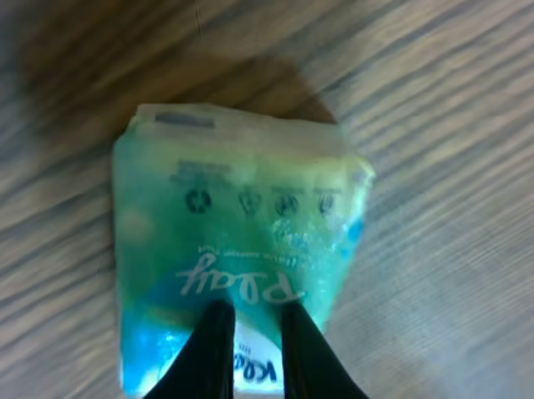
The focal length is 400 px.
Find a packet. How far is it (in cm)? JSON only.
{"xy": [241, 184], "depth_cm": 8.2}
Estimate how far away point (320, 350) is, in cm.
6.9
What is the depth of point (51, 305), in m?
0.12
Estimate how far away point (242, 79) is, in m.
0.09
